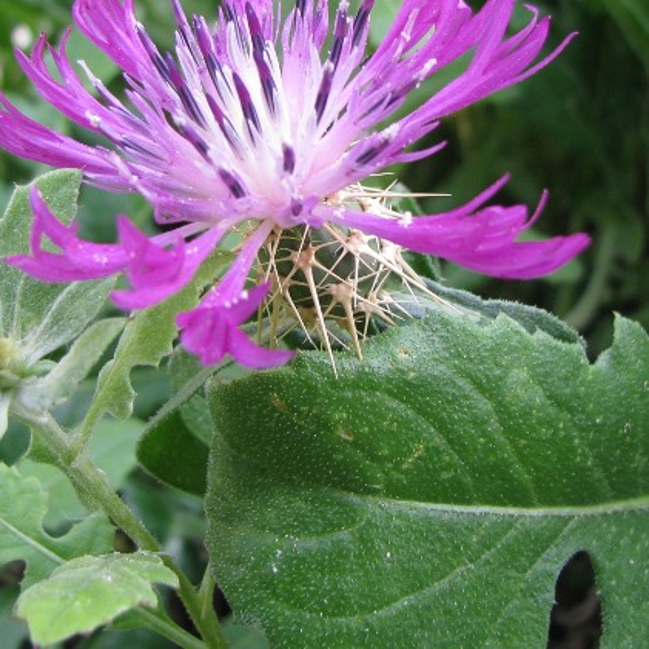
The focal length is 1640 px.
* **the curled petal located at (472, 238) real-world length:** 1 inch
